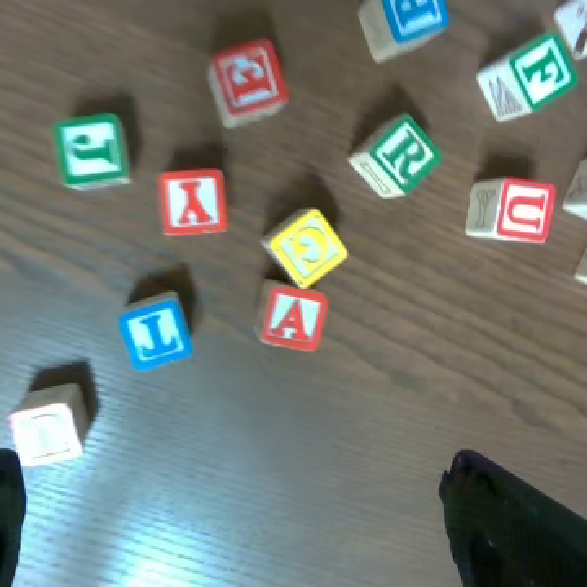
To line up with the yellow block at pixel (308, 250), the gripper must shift right.
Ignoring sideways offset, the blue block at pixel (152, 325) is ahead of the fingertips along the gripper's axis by 158 millimetres.
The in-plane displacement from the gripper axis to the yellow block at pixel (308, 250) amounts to 40 millimetres to the right and 25 millimetres down.
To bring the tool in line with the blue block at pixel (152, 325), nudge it left.
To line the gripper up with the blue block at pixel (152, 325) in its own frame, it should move 38 millimetres to the left and 57 millimetres down.
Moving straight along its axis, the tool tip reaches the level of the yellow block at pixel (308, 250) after 178 millimetres.
